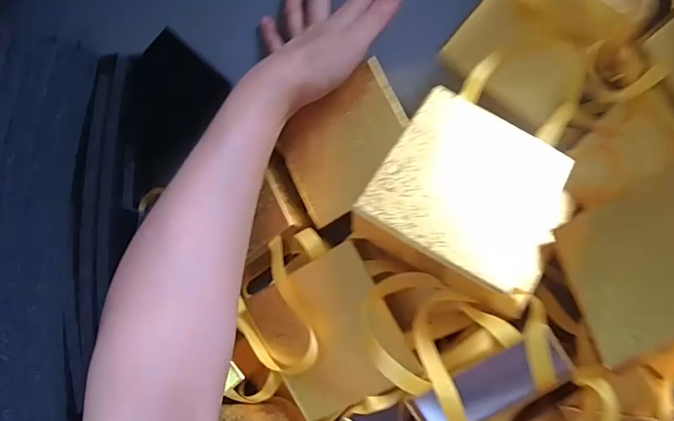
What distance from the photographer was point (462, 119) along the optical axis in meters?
0.269

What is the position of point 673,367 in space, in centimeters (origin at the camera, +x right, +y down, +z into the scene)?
(20.2, 10.5, 25.1)

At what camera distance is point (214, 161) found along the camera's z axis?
0.896 ft

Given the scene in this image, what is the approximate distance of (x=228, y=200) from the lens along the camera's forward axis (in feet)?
0.892

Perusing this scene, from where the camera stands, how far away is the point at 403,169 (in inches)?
10.25

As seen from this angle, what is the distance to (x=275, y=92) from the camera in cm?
30.6

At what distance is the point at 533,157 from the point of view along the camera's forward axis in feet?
0.864

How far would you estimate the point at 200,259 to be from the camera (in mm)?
247

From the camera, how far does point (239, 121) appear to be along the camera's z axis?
29.0 cm

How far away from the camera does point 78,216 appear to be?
1.172ft
